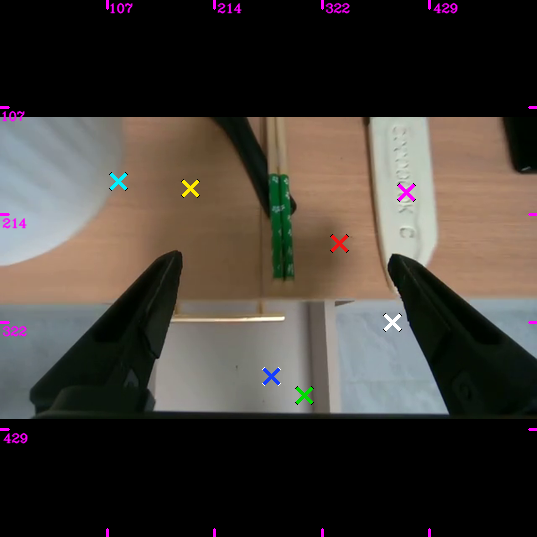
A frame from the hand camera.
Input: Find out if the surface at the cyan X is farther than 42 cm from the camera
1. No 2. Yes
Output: 1
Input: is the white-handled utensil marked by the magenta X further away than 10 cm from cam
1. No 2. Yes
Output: 2
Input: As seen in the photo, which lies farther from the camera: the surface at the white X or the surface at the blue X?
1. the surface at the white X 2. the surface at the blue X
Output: 1
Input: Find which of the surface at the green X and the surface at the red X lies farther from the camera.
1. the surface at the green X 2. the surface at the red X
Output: 1
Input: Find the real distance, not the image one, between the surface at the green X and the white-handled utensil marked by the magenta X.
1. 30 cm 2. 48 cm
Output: 2
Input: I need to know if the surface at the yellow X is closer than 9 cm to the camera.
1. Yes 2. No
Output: 2
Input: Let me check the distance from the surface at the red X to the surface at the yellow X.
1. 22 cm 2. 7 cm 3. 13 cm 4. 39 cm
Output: 3
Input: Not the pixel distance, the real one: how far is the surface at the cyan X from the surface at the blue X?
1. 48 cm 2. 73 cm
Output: 1
